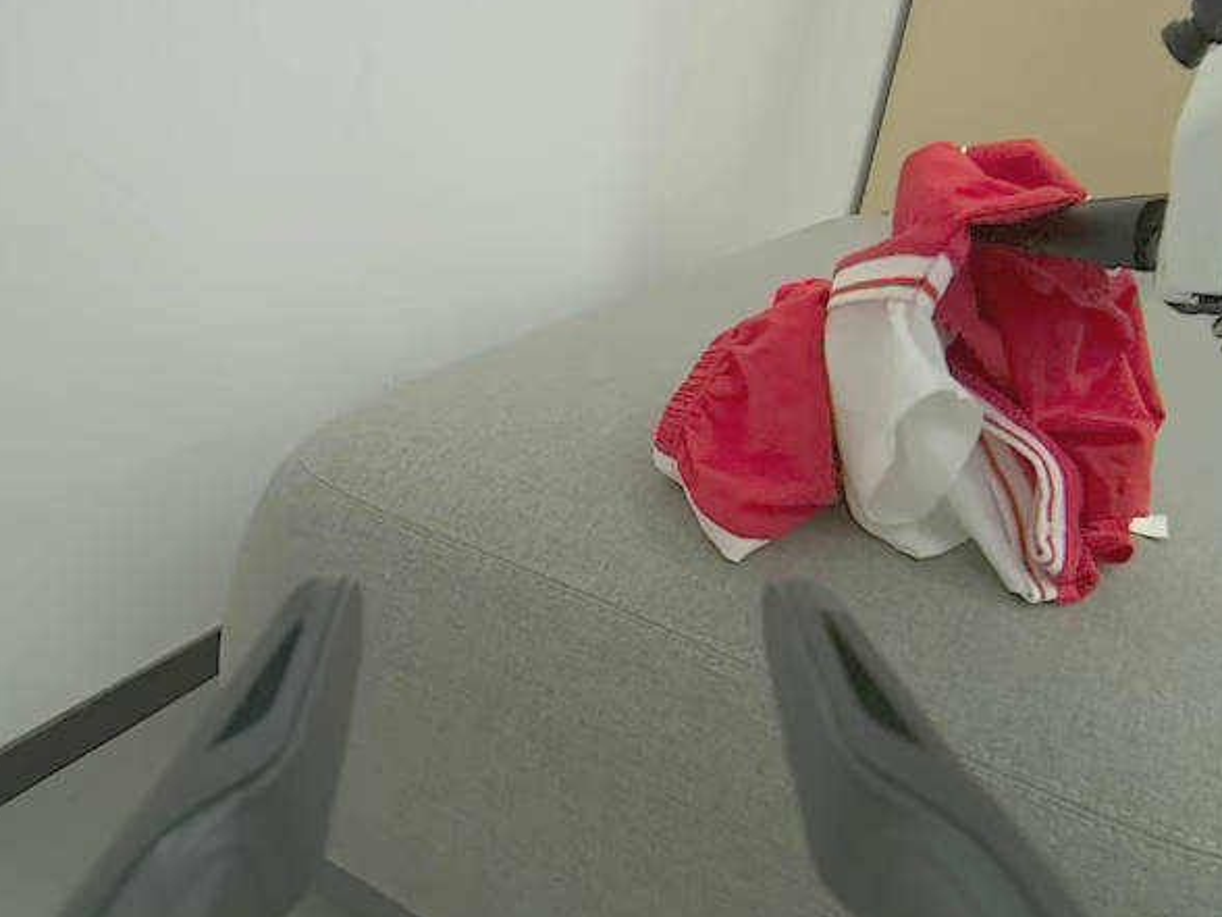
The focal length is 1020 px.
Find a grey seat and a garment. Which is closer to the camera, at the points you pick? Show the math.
Grey seat: pixel (568, 836), depth: about 48.0 cm
Garment: pixel (927, 394), depth: about 41.5 cm
Compare the depths: 41.5 < 48.0
Answer: garment
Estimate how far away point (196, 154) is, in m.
0.73
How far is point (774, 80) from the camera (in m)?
1.61
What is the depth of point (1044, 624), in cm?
44.4
